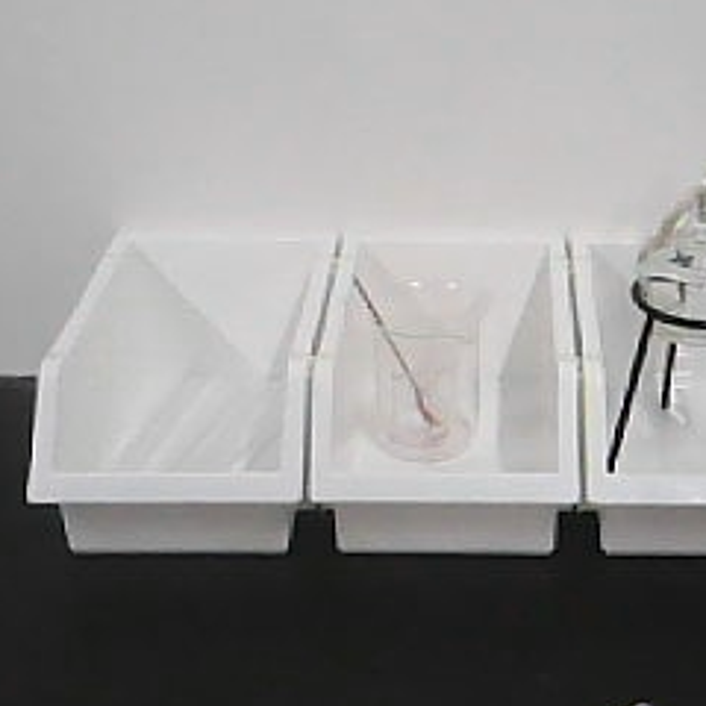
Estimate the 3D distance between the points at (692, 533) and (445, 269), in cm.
26.4
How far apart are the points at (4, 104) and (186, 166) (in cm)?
12.6
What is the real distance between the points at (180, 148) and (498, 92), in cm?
21.8
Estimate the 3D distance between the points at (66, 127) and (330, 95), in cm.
18.0
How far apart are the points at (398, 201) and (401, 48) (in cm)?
10.8
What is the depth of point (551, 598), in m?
0.829
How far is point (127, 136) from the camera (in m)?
0.974
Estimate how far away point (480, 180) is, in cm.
99.5
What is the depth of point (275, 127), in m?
0.980
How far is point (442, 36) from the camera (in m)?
0.950
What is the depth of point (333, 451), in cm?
96.3
